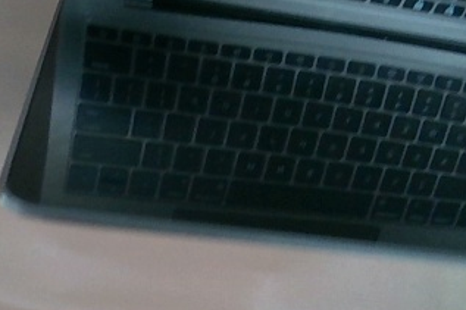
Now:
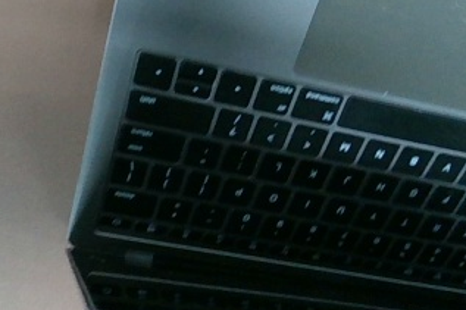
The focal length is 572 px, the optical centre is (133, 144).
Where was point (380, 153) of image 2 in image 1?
out of view
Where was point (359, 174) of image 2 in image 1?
out of view
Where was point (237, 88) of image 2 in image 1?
out of view
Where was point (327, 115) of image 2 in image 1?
out of view
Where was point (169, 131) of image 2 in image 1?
out of view
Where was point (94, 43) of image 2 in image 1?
out of view
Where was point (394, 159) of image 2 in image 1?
out of view
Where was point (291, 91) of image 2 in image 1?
out of view
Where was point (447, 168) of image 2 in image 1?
out of view
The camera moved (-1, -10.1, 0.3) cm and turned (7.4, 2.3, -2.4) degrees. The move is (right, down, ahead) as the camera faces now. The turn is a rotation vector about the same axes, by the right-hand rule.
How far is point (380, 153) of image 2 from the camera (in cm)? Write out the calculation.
Same point in image 1: out of view, so can't triangulate
Depth by eye ~ 28.1 cm
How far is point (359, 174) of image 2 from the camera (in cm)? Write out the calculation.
Same point in image 1: out of view, so can't triangulate
Depth by eye ~ 28.7 cm
